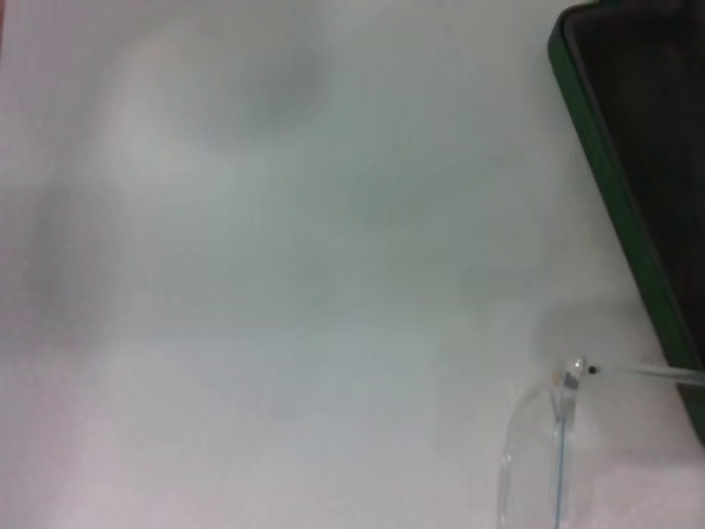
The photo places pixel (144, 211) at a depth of 24 cm.
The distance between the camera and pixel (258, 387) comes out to 23 cm.
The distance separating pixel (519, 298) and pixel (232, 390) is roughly 10 cm.
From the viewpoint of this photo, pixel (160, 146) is 25 cm away.
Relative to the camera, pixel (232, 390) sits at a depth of 23 cm.
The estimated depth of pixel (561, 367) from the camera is 23 cm.
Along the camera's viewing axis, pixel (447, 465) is 22 cm out.
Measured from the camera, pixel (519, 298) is 24 cm away.
